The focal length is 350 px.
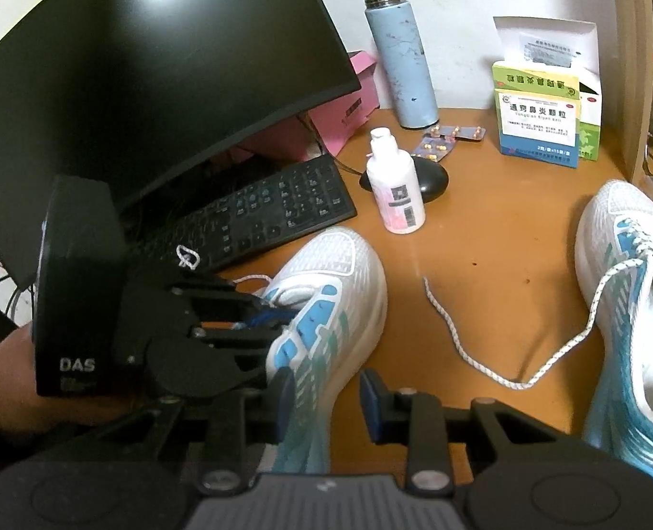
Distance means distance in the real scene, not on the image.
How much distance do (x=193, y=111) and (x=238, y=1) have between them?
0.14m

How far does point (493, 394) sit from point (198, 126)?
0.38 meters

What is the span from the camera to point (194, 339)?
0.16 meters

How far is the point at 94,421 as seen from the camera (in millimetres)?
133

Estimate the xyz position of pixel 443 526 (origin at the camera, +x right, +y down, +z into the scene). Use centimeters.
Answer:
(1.7, 3.8, 4.0)

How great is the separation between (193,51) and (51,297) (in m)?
0.34

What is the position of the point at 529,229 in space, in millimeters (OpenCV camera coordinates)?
(193, -37, 301)

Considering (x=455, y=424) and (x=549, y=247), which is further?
(x=549, y=247)

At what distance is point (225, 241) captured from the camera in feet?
1.38

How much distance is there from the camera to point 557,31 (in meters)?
0.29

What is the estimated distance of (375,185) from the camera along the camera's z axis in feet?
1.06

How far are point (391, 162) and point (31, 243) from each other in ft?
1.53

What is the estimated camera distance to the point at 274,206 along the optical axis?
1.409 ft

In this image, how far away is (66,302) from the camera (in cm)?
9.6

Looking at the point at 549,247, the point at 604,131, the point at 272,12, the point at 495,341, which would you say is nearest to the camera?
the point at 495,341

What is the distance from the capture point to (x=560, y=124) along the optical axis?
307 mm

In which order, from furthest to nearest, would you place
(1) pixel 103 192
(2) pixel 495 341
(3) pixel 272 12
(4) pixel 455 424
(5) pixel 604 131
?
1. (5) pixel 604 131
2. (3) pixel 272 12
3. (2) pixel 495 341
4. (1) pixel 103 192
5. (4) pixel 455 424

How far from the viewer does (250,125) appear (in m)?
0.38

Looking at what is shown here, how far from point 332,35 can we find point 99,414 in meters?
0.41

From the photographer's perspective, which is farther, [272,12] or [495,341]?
[272,12]

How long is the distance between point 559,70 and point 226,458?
16.09 inches

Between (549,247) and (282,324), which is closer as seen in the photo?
(282,324)

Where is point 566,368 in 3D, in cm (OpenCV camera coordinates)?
(17.2, 7.1, 20.6)
